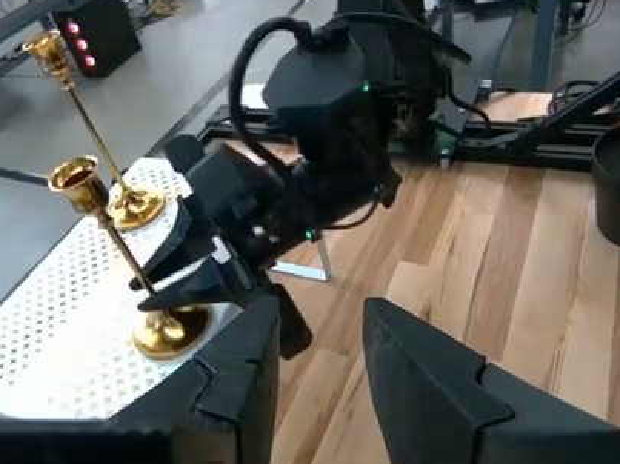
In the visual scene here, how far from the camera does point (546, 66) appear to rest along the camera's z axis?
65.49 inches

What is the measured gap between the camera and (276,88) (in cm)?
31.1

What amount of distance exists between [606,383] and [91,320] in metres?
0.463

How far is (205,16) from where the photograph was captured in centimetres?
414.6

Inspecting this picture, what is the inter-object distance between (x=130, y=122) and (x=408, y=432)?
3244mm

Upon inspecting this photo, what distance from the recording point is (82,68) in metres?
3.635

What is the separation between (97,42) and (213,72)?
97.7 cm

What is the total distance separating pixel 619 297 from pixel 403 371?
1.758ft

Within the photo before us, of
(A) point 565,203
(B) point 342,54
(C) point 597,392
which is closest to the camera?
(B) point 342,54

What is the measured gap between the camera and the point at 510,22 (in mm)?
2691

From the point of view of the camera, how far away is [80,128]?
121.91 inches

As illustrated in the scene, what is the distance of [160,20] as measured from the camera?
4.257 m

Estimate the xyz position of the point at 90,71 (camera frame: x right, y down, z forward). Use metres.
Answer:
(-1.652, -1.207, 3.620)

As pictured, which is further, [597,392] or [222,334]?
[597,392]

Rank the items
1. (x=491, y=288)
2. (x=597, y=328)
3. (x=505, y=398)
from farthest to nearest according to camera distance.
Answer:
1. (x=491, y=288)
2. (x=597, y=328)
3. (x=505, y=398)

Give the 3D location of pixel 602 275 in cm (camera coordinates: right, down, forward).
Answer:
(30.7, 4.6, 54.7)

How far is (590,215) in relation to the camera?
61.1cm

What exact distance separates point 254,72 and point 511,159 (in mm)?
2689

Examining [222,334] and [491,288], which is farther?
[491,288]

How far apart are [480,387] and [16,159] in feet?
11.378

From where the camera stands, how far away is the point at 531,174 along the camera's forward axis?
68.1cm

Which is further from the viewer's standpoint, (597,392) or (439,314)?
(439,314)

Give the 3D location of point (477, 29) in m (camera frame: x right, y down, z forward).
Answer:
(0.878, -1.068, 2.701)
